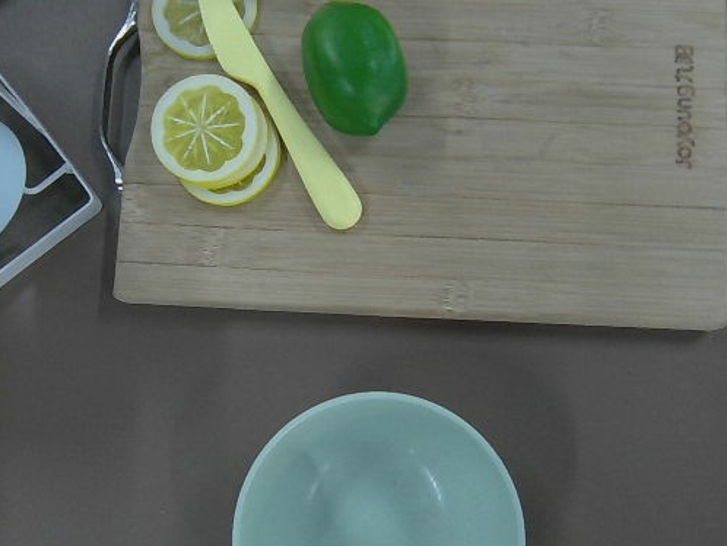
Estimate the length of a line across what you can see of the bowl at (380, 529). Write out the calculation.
True size ≈ 13.7 cm
Edge pixels: (232, 541), (524, 541)
Size in the image = 524 - 232 = 292 px
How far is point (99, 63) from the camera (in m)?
0.41
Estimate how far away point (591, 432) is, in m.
0.37
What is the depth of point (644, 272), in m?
0.37
